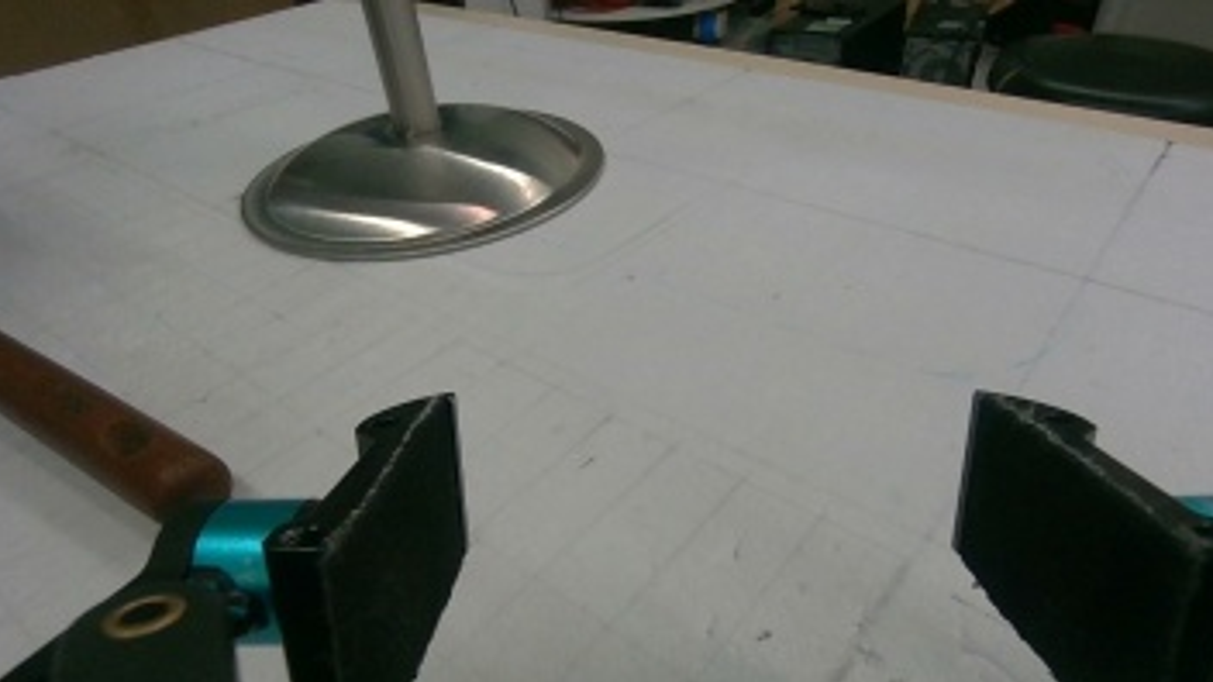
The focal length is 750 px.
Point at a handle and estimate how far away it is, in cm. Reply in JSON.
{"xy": [160, 473], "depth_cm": 16.0}
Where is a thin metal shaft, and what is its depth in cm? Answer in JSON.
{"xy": [394, 53], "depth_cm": 27.8}
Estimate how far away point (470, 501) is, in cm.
17.1
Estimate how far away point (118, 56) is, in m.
0.49
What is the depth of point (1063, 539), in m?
0.08
